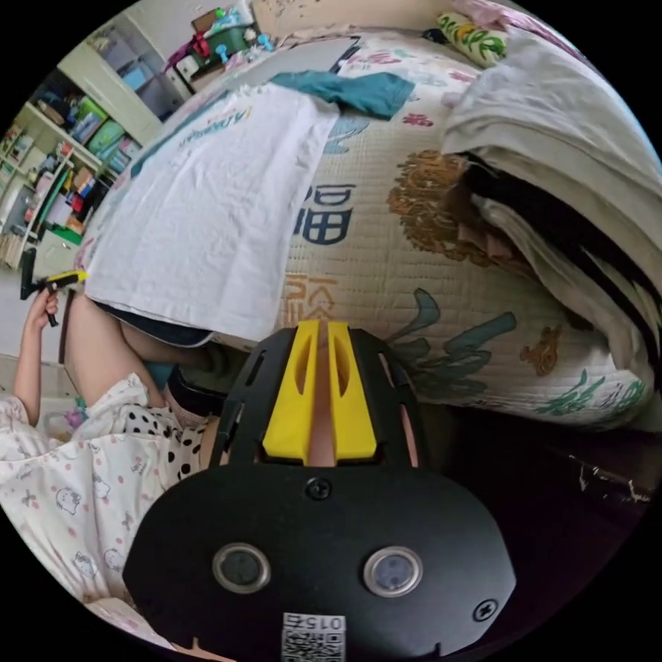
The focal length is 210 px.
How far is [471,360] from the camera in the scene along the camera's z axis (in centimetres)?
21.3

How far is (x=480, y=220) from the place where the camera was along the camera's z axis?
17.4 cm

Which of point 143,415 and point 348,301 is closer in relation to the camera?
point 348,301

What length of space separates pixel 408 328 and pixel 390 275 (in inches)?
2.31

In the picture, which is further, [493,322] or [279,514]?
[493,322]

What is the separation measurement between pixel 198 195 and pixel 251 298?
0.747 feet

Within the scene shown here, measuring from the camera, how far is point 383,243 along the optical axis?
8.34 inches

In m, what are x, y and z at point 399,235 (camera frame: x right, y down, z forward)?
(0.076, -0.103, 0.209)

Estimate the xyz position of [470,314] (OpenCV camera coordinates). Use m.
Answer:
(0.150, -0.017, 0.197)

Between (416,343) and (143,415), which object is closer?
(416,343)

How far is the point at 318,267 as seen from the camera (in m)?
0.224

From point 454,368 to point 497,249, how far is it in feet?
0.476

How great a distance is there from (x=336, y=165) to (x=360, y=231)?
0.123 meters

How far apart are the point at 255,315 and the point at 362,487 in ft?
0.702

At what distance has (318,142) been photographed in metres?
0.247

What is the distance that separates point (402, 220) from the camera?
21.1 centimetres

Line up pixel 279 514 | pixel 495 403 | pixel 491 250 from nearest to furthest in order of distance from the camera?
pixel 279 514 → pixel 491 250 → pixel 495 403

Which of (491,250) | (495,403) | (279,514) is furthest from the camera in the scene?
(495,403)

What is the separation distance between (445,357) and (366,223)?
0.574 feet

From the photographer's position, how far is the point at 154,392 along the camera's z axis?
1.371 feet

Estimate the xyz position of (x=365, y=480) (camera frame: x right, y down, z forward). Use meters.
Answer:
(0.010, 0.039, 0.047)

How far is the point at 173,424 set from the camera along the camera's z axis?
1.178ft

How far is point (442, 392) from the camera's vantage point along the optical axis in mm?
270
